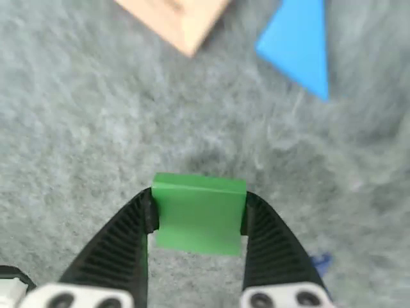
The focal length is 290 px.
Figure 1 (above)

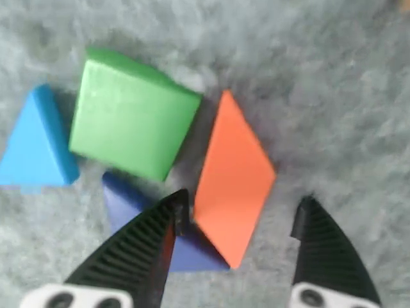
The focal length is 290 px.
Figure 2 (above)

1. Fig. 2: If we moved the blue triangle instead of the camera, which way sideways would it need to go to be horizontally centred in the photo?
right
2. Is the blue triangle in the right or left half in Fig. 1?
right
